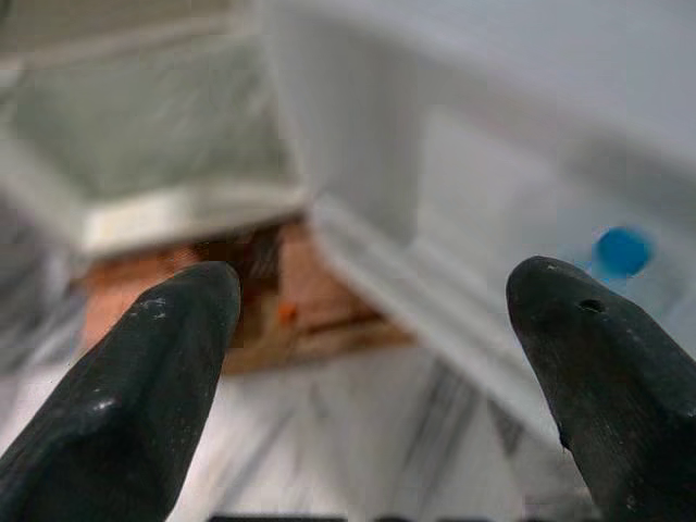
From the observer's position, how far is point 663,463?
2.32 inches

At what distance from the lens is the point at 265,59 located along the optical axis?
32.3 centimetres

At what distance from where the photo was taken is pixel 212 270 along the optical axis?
0.093 m

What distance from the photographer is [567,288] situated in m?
0.081

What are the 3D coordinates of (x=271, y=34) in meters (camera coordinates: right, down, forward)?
(-0.056, -0.162, 0.309)

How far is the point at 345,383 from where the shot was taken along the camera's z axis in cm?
81.7

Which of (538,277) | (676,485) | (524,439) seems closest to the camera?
(676,485)

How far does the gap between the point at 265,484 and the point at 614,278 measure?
663 mm

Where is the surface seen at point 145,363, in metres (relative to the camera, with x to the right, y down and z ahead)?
(-0.028, 0.014, 0.060)

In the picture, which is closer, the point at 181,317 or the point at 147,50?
the point at 181,317

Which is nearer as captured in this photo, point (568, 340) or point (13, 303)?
point (568, 340)

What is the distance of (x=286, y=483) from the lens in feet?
2.397

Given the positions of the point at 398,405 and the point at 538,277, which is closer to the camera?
the point at 538,277

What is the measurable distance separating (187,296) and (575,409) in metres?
0.070

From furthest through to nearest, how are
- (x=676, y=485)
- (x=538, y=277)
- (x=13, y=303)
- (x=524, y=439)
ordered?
(x=13, y=303), (x=524, y=439), (x=538, y=277), (x=676, y=485)

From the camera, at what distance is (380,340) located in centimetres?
84.2

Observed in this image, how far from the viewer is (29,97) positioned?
0.520m

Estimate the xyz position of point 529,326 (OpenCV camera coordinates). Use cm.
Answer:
(3.7, 1.3, 9.1)

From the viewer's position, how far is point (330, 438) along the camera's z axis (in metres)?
0.767

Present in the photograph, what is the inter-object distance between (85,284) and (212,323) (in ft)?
2.774

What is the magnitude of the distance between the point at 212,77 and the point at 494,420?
67.6 cm

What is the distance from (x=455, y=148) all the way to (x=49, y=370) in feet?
2.938

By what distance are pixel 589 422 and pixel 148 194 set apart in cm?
81.0
